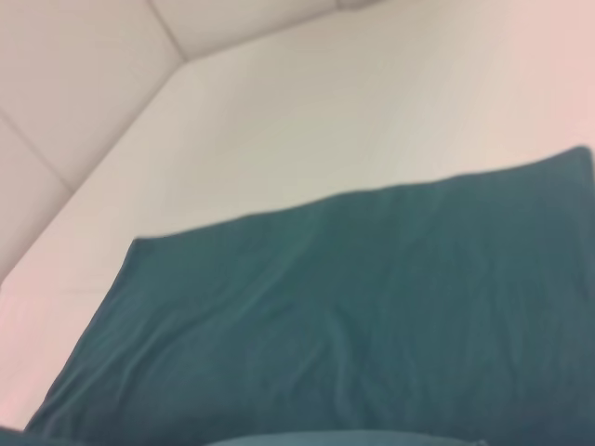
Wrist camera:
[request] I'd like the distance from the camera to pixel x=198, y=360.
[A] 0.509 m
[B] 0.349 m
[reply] A
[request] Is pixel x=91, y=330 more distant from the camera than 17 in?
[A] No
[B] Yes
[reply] B
